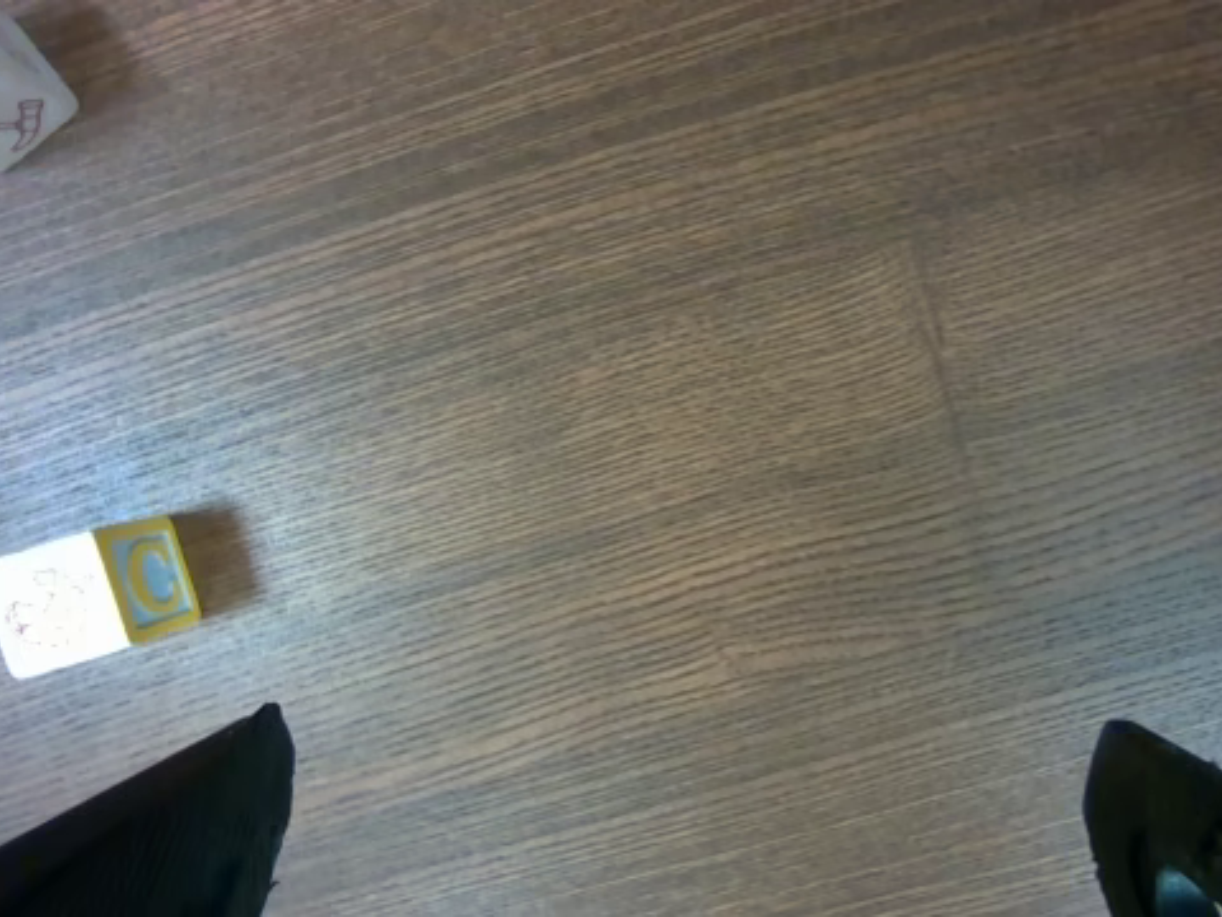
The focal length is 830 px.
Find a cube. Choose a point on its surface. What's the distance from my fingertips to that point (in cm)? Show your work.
Where the fingertips would meet: pixel (688, 759), depth ≈ 9.5 cm
Cube: pixel (90, 594), depth ≈ 19.4 cm
Forward = object depth − fingertip depth = 19.4 − 9.5 = 9.9 cm
Right of the fingertips ≈ -14.2 cm
Down from the fingertips ≈ -0.2 cm
Straight-line distance = √(forward² + right² + down²) = √(9.9² + (-14.2)² + (-0.2)²) = 17.3 cm
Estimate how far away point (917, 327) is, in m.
0.220
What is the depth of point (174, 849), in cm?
7.4
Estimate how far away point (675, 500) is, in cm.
22.2
